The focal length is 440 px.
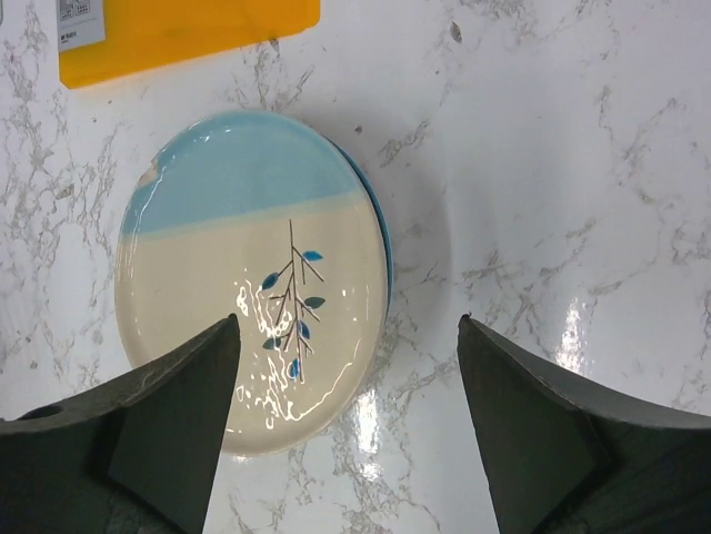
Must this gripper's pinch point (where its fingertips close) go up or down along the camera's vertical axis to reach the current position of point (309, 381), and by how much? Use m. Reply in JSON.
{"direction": "down", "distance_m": 0.042}

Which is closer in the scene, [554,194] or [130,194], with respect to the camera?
[554,194]

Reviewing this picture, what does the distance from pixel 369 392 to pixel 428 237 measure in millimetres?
106

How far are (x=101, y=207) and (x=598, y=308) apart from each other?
15.06 inches

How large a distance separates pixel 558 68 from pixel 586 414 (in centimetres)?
22.8

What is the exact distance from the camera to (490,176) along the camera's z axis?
25.2 cm

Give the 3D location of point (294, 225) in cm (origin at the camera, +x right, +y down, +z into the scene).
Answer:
(-3.3, -2.4, 24.8)

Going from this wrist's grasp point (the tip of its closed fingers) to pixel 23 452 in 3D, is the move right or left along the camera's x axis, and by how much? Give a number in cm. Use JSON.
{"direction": "left", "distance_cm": 3.8}

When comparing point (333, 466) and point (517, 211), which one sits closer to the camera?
point (517, 211)

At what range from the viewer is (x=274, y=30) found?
0.304 metres

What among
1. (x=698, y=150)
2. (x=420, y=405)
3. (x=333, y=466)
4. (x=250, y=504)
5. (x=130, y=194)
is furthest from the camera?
(x=130, y=194)

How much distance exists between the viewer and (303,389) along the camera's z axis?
24.4 cm

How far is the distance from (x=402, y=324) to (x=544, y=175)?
0.392ft

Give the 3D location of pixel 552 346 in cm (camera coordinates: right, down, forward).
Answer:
(11.1, 4.4, 24.0)

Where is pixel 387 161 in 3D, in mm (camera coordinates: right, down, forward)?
(21, -67, 275)

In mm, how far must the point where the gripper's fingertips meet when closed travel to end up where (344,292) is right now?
85

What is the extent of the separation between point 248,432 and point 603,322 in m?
0.211

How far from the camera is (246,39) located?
313 millimetres

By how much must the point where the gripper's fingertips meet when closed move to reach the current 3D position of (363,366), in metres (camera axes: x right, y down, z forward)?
(0.007, 0.031, 0.079)

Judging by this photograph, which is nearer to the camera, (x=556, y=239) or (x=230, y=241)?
(x=556, y=239)

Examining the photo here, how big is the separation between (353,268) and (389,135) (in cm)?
9.7

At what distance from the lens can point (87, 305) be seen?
1.246 feet

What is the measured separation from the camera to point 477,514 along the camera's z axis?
0.841ft

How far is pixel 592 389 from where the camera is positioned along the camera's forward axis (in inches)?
3.34

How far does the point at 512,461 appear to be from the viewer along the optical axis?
0.098 meters

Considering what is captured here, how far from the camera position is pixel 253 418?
25.9 centimetres

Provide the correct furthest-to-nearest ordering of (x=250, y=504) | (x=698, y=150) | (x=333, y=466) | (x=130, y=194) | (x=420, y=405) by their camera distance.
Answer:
(x=130, y=194)
(x=250, y=504)
(x=333, y=466)
(x=420, y=405)
(x=698, y=150)
